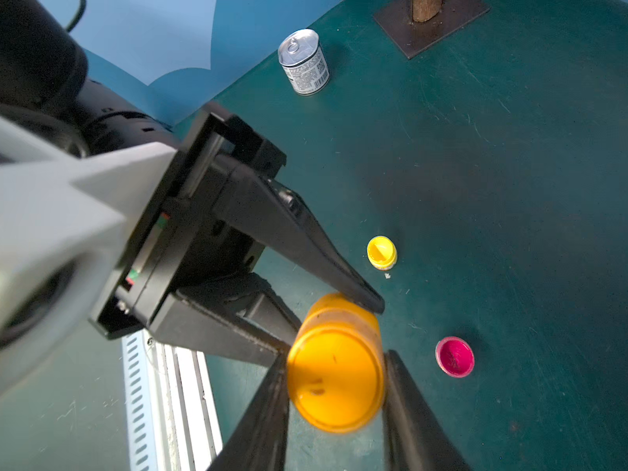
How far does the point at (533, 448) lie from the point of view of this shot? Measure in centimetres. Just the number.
22.9
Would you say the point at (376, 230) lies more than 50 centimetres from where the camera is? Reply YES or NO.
NO
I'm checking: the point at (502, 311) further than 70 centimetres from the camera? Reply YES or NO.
NO
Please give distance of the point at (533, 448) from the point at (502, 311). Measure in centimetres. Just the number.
10.7
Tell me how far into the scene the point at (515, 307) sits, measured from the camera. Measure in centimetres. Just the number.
26.2
